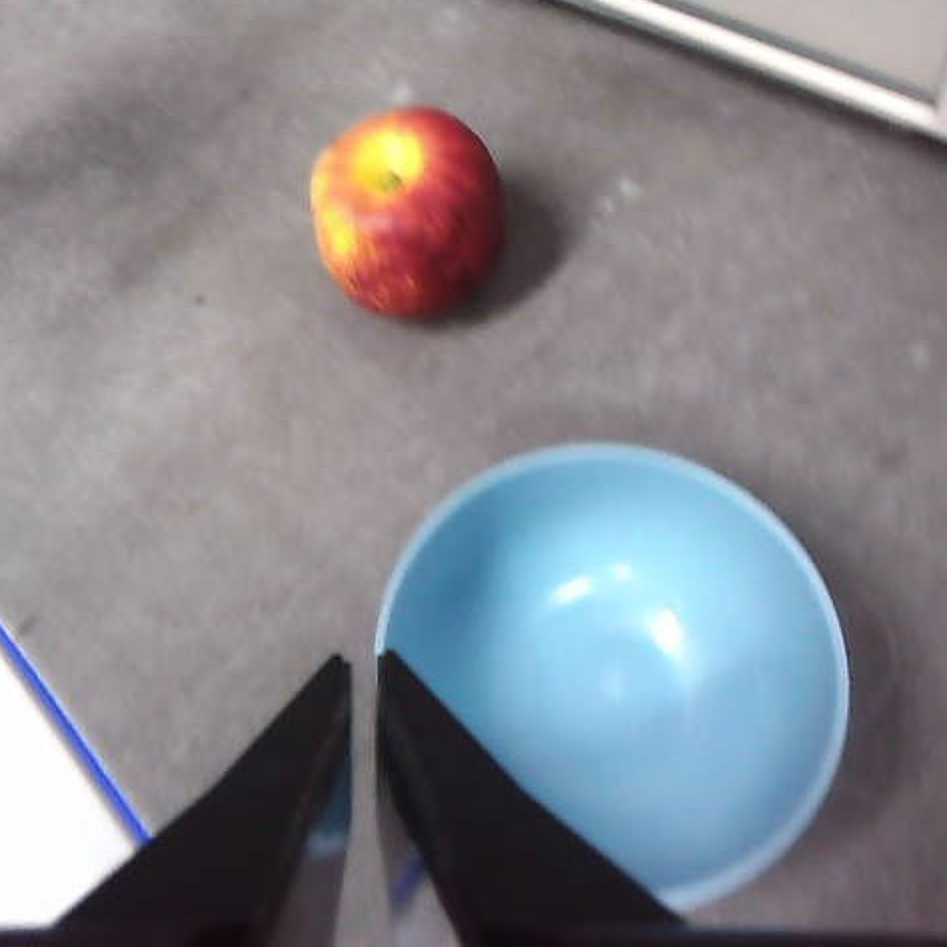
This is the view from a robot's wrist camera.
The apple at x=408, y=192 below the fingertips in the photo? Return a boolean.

False.

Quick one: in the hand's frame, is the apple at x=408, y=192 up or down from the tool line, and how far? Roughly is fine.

You'd move 5 centimetres up.

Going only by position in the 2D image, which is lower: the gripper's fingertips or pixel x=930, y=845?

In the 2D image, pixel x=930, y=845 appears lower than the gripper's fingertips.

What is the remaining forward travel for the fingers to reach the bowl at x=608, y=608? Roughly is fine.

Something like 15 centimetres.

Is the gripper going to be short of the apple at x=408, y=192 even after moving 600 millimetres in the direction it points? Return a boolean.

False

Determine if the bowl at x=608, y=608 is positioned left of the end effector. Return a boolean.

False

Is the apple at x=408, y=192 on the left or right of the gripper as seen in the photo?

Right, judging by the image.

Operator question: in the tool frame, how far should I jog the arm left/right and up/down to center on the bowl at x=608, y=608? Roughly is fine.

It's 8 centimetres right and 8 centimetres down.

